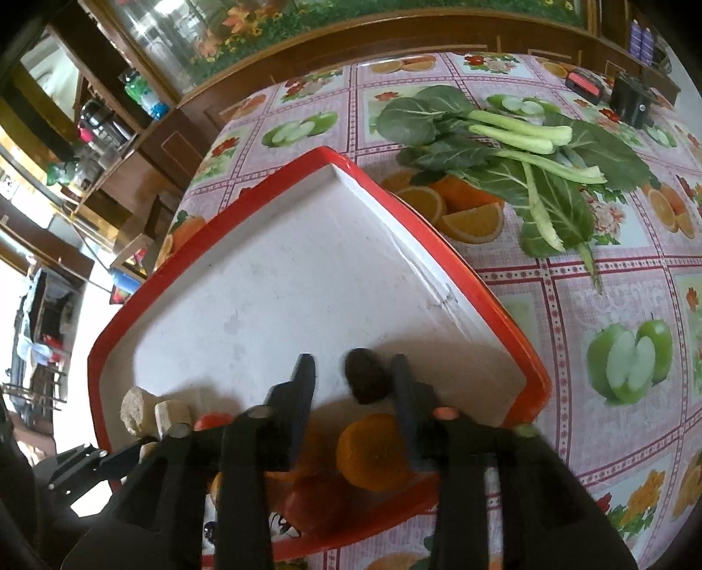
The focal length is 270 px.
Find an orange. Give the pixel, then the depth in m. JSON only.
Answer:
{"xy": [372, 451], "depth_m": 0.090}

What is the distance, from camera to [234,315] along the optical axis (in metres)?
0.165

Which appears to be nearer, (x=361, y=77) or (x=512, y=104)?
(x=512, y=104)

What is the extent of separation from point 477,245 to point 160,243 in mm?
972

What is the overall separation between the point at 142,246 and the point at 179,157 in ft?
1.403

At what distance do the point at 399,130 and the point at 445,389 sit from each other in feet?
0.617

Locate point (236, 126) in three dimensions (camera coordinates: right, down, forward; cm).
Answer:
(-15.1, -22.2, 28.9)

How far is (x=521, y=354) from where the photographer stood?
9.3 cm

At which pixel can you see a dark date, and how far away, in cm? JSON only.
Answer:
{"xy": [367, 381], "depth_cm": 11.6}

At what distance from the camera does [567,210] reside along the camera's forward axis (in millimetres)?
126

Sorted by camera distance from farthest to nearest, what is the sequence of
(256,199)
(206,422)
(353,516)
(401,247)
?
(256,199) > (401,247) > (206,422) > (353,516)

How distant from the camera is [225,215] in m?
0.171

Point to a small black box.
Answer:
(629, 98)

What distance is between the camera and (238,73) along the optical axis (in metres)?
0.681

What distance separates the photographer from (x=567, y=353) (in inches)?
4.10

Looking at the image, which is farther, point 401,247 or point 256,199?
point 256,199

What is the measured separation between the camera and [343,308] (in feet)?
0.487

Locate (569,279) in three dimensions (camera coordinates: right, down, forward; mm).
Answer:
(127, -7, 117)

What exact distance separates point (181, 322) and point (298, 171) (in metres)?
0.142

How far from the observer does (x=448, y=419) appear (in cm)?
7.5
